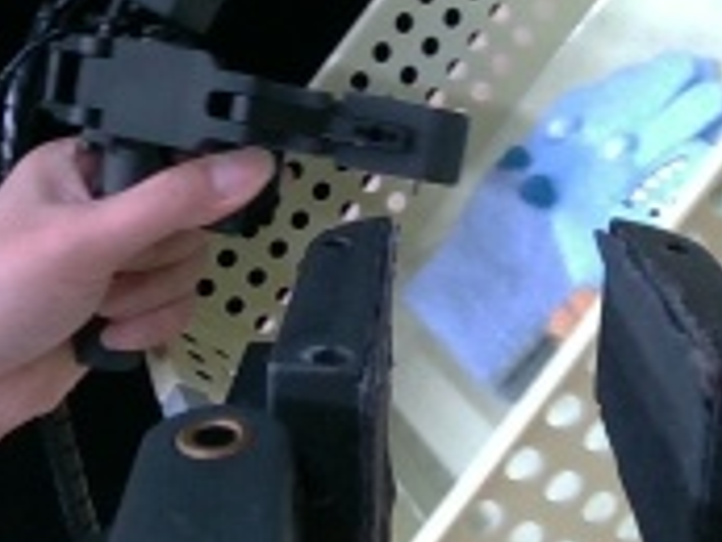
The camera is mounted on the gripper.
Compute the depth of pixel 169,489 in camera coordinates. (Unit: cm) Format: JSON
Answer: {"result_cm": 6.5}
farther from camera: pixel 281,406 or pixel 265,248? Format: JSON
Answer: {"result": "pixel 265,248"}
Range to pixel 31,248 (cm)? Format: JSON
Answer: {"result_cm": 29.5}
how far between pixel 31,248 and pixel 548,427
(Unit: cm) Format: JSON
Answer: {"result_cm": 17.9}
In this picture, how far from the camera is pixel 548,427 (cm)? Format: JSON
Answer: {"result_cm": 20.0}
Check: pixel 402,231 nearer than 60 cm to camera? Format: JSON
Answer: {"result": true}
